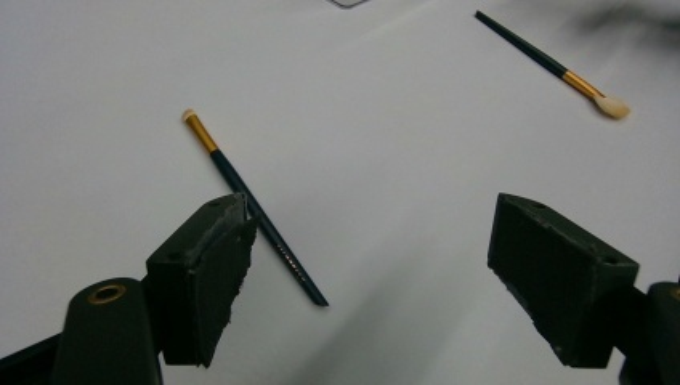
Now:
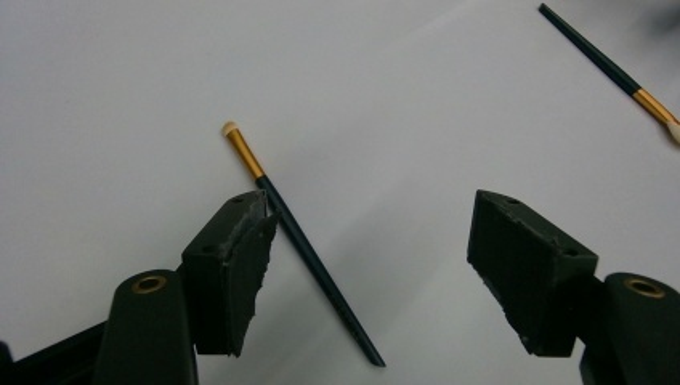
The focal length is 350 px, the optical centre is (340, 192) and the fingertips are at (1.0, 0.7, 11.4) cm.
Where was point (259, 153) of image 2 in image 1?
[214, 134]
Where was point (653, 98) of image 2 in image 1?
[579, 78]
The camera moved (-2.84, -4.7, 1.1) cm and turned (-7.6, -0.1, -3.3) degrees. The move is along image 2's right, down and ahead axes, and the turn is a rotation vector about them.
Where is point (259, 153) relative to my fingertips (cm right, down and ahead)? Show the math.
Match in image 1: (214, 134)
Lens distortion: small
Corrected for the turn = (214, 134) rotated by (7.6, 0.1, 3.3) degrees = (216, 78)
Parallax in y = 78 − 153 = -75 px
Pixels from centre = 78 − 192 = -114 px
Depth = (focal length × move down − pixels from centre × move ahead) ÷ parallax = (350 × (-4.7) − (-114) × 1.1) ÷ (-75) = (-1645 − (-125.4)) ÷ (-75) = -1519.6 ÷ (-75) = 20.3 cm
Right of the camera = (x − centre x) × depth ÷ focal length = (259 − 340) × 20.3 ÷ 350 = -4.7 cm
Down from the camera = (y − centre y) × depth ÷ focal length = (153 − 192) × 20.3 ÷ 350 = -2.3 cm
From the fingertips = (right, down, depth) − fingertips = (-4.7, -2.3, 20.3) − (1.0, 0.7, 11.4) = (-5.7, -3.0, 8.9) cm
Would closing now pinch that exact spot? no
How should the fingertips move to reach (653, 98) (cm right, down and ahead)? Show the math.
Match in image 1: (579, 78)
Lens distortion: small
Corrected for the turn = (579, 78) rotated by (7.6, 0.1, 3.3) degrees = (600, 39)
Parallax in y = 39 − 98 = -59 px
Pixels from centre = 39 − 192 = -153 px
Depth = (focal length × move down − pixels from centre × move ahead) ÷ parallax = (350 × (-4.7) − (-153) × 1.1) ÷ (-59) = (-1645 − (-168.3)) ÷ (-59) = -1476.7 ÷ (-59) = 25.0 cm
Right of the camera ≈ 22.7 cm
Down from the camera ≈ -6.8 cm
From the fingertips = (right, down, depth) − fingertips = (22.7, -6.8, 25.0) − (1.0, 0.7, 11.4) = (21.7, -7.5, 13.6) cm
Would closing now pinch that exact spot? no
